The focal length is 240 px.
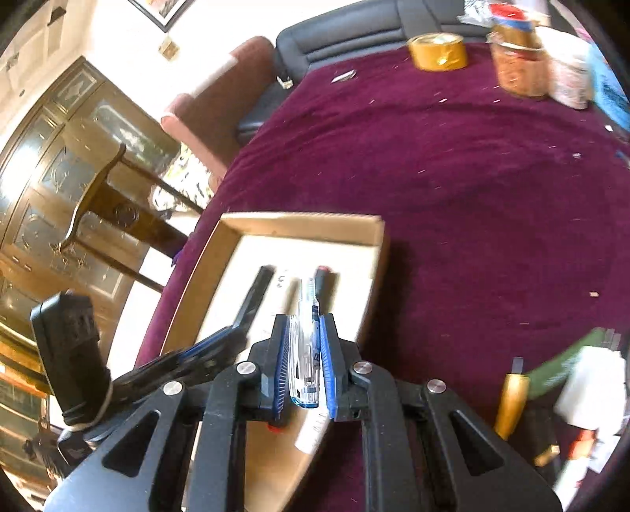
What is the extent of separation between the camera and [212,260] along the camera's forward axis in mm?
275

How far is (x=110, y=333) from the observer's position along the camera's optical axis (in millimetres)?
2186

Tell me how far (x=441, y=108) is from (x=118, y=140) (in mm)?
3232

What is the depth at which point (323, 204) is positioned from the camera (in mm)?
253

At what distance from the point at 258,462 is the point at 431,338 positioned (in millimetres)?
177

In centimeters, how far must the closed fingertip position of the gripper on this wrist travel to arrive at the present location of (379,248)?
7.0

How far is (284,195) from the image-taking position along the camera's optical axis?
11.59 inches

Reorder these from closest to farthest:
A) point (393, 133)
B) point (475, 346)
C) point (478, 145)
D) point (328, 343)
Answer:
point (328, 343) < point (475, 346) < point (478, 145) < point (393, 133)

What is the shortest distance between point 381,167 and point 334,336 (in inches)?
7.90

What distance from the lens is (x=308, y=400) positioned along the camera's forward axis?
0.293ft

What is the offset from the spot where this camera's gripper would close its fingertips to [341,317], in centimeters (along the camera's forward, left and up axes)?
(5.4, -2.9, -1.0)

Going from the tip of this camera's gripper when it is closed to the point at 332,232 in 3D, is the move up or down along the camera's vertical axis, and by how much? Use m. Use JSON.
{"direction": "up", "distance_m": 0.058}

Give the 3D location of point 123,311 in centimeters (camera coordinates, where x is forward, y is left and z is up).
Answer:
(230.8, 218.2, -64.8)

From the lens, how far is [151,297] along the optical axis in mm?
1979

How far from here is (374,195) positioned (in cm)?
22.3

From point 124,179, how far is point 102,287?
131.6 centimetres

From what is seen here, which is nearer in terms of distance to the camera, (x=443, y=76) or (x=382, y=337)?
(x=382, y=337)

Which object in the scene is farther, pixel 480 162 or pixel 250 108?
pixel 250 108

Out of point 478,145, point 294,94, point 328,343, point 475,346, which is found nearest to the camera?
point 328,343

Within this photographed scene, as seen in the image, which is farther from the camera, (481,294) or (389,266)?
(389,266)

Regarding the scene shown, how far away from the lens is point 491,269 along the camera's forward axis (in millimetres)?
137

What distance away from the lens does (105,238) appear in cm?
210.4

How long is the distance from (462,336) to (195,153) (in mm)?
1422

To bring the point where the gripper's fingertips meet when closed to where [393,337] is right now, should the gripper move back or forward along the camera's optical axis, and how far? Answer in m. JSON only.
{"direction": "forward", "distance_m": 0.028}

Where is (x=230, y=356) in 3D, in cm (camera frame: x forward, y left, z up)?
(16.1, 5.3, -7.2)

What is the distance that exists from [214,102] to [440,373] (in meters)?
1.419

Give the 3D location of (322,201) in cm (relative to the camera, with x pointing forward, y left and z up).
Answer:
(25.6, -2.1, 6.1)
